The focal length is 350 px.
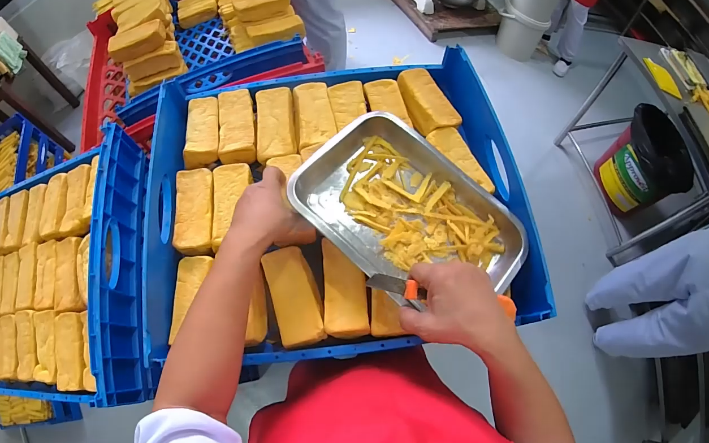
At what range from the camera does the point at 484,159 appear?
56.0 cm

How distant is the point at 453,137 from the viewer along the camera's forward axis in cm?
55.5

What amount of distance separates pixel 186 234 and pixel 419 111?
438 mm

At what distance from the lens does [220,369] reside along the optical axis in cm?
30.6

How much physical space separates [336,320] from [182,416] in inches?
9.26

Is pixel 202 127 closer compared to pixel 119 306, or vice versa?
pixel 119 306

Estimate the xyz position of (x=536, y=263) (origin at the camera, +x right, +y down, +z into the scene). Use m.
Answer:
(0.254, 0.049, 0.432)

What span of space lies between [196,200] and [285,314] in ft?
0.755

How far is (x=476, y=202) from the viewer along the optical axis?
1.633ft

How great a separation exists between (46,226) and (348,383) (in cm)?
61.8

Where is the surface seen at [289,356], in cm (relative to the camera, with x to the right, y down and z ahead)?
(-8.3, 17.7, 42.7)

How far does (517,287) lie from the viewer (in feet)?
1.490

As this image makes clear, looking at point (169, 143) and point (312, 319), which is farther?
point (169, 143)

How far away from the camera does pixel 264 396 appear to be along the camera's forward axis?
46.11 inches

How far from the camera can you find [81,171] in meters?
0.513

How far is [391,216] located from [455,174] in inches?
4.56

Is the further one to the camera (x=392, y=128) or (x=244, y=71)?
(x=244, y=71)

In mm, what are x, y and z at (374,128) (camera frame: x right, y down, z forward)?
(32, -140, 515)

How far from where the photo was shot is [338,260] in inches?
18.66

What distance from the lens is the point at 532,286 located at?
43.6 cm

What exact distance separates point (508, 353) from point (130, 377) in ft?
1.790
